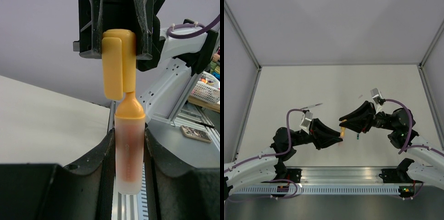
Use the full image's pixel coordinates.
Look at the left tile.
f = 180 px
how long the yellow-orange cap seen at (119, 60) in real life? ~4.4 cm.
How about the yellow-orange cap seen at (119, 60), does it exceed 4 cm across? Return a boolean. False
